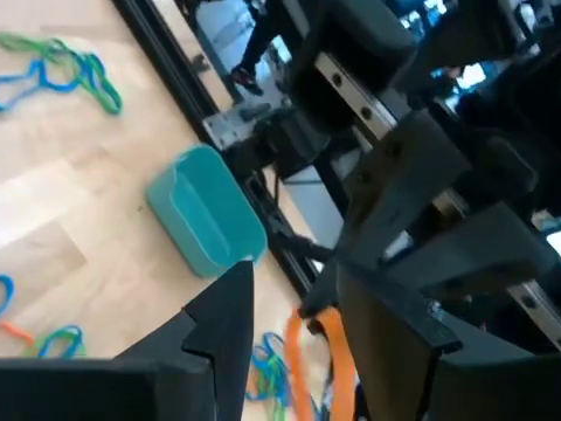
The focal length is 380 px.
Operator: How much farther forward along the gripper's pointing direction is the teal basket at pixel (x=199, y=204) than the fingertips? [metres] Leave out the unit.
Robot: 0.381
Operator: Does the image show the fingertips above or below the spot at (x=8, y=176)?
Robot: below
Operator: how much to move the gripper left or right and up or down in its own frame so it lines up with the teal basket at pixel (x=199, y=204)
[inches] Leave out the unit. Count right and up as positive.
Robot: [-3.5, -4.1]
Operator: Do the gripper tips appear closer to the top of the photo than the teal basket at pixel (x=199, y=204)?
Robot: no
